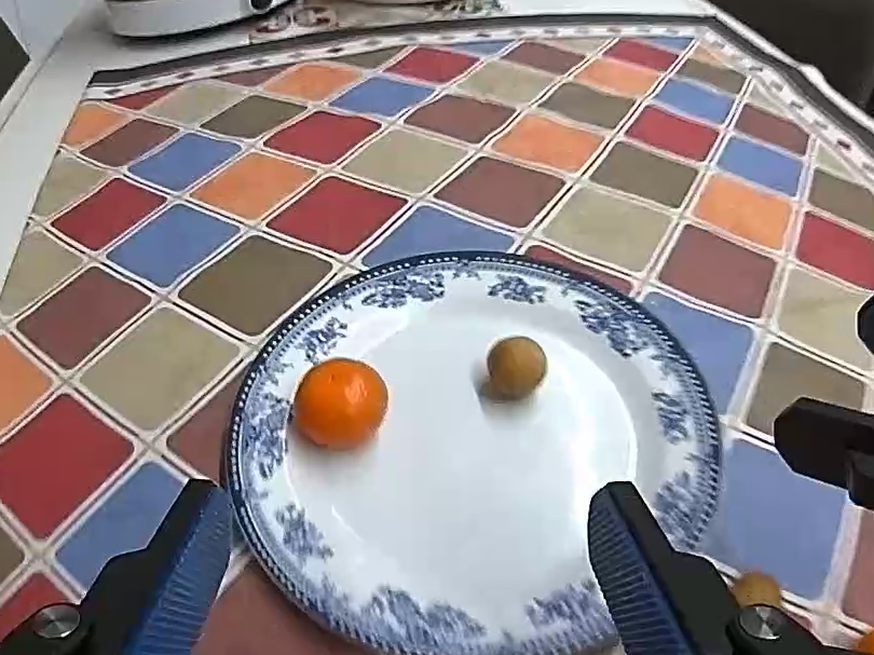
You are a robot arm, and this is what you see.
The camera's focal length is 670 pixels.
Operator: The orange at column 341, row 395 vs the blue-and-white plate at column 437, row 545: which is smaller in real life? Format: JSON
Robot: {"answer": "orange"}
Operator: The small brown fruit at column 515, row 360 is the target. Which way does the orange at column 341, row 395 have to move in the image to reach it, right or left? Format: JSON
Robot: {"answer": "right"}
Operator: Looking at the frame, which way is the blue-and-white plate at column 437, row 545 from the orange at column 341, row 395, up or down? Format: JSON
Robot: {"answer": "down"}
